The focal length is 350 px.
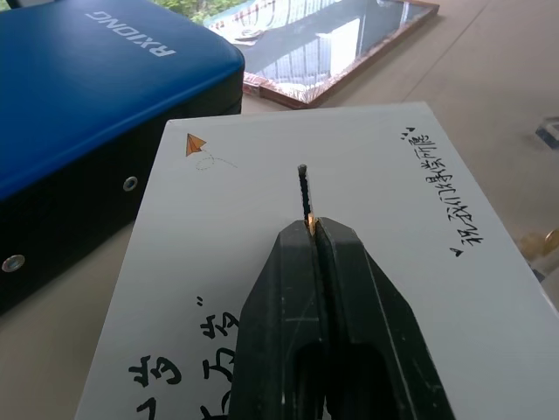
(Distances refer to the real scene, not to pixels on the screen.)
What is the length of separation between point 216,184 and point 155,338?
0.059 m

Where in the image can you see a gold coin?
(309, 226)

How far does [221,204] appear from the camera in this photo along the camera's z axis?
0.121 m

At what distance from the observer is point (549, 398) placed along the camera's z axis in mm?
78

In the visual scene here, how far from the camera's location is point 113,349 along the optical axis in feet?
0.289

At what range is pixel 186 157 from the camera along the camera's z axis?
0.141 metres

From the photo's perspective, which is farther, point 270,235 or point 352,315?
point 270,235

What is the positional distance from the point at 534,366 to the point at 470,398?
0.020 meters

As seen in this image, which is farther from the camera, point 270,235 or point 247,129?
point 247,129

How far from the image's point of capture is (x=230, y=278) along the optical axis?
4.00 inches

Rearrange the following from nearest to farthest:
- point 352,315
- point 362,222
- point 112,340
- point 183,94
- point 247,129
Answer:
1. point 352,315
2. point 112,340
3. point 362,222
4. point 247,129
5. point 183,94

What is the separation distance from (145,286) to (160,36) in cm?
29.2

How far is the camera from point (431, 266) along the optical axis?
10.2 cm

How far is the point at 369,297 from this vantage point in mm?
64

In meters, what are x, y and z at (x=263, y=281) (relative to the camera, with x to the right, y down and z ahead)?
(-0.003, 0.015, 0.073)

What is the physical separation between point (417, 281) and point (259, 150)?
7.7 cm

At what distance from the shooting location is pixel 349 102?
0.403 metres

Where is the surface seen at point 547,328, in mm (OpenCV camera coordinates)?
(70, 31, 89)
